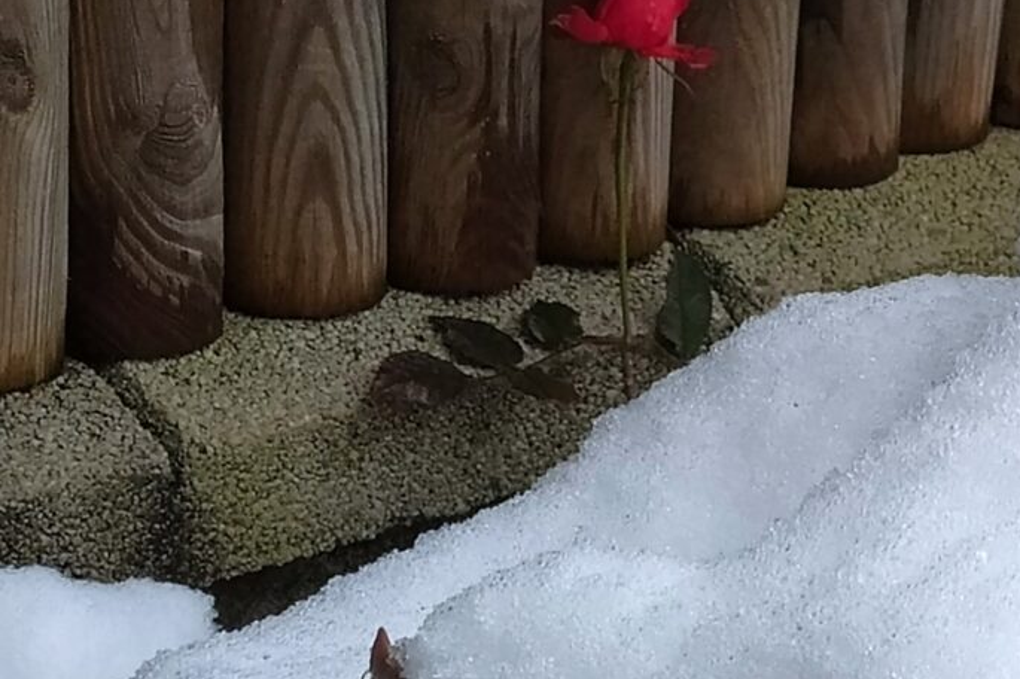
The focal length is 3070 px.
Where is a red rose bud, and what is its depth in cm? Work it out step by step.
Position in the image: (641, 11)
Endpoints: (551, 21), (687, 8)
Size in the image = sqrt((687 - 551)^2 + (21 - 8)^2) = 137 px
Actual size: about 6.1 cm
Depth = focal length * actual size / size in the image = 3070 * 6.1 / 137 = 136.7 cm
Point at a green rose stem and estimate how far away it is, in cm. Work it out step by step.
Position in the image: (624, 197)
Endpoints: (624, 54), (627, 398)
Size in the image = sqrt((627 - 624)^2 + (398 - 54)^2) = 344 px
Actual size: about 15.7 cm
Depth = focal length * actual size / size in the image = 3070 * 15.7 / 344 = 140.1 cm
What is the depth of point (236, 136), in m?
1.36
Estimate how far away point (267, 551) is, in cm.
135.0
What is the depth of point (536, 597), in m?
1.03
